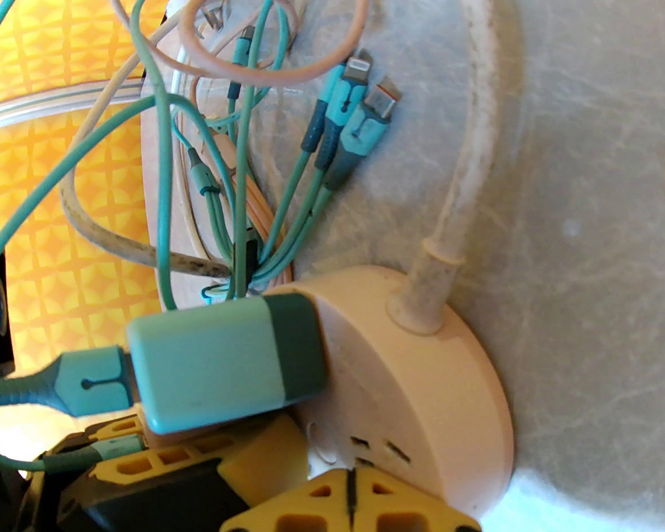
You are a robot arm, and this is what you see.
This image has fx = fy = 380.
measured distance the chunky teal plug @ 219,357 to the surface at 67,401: 0.049 meters
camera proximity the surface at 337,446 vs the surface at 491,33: the surface at 491,33
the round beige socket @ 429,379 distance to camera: 0.078 meters
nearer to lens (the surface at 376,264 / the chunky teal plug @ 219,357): the chunky teal plug @ 219,357
